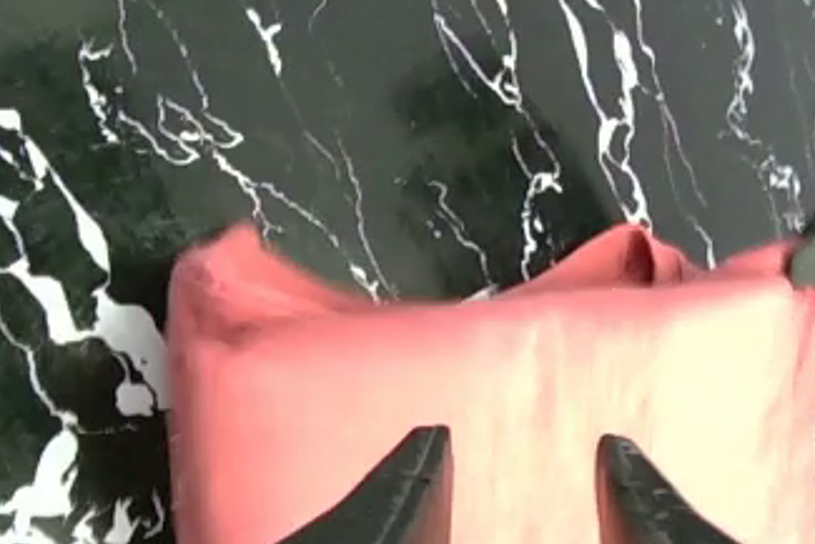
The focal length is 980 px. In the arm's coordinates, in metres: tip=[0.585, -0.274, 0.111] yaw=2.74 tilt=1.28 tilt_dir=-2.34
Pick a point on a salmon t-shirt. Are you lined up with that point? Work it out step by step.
Salmon t-shirt: at (307, 377)
Going straight down, the gripper lands at: (253, 478)
Offset right in the picture ≈ 0.008 m
Offset up in the picture ≈ 0.021 m
Picture right, in the arm's axes = (cos(yaw), sin(yaw)) = (cos(2.74), sin(2.74)) = (-0.920, 0.391)
Picture up, in the arm's axes = (-sin(yaw), cos(yaw)) = (-0.391, -0.920)
Move = offset right * picture right + offset up * picture up = 0.008 * (-0.920, 0.391) + 0.021 * (-0.391, -0.920) = (-0.016, -0.016) m
New position = tip + move = (0.585, -0.274) + (-0.016, -0.016) = (0.569, -0.290) m
Length of the move = sqrt((-0.016)^2 + (-0.016)^2) = 0.023 m
Lined up (within 0.02 m)? 0.023 >= 0.02, so no
